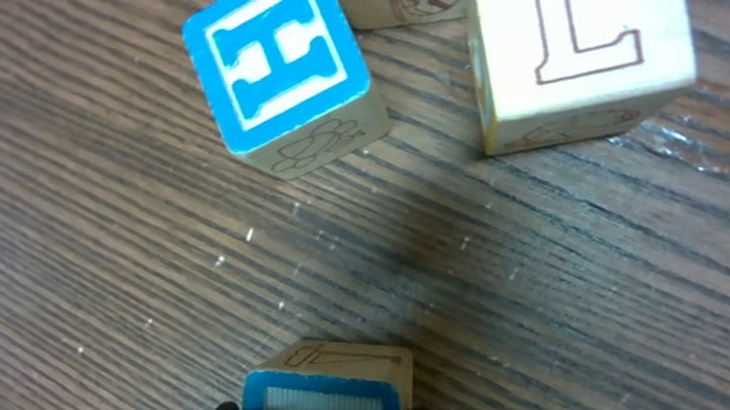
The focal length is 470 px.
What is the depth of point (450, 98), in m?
0.110
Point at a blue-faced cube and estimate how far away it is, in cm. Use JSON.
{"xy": [292, 93], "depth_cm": 8.7}
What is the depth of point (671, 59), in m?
0.073
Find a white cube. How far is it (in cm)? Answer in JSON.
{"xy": [583, 62], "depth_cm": 7.6}
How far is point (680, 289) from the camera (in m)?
0.099
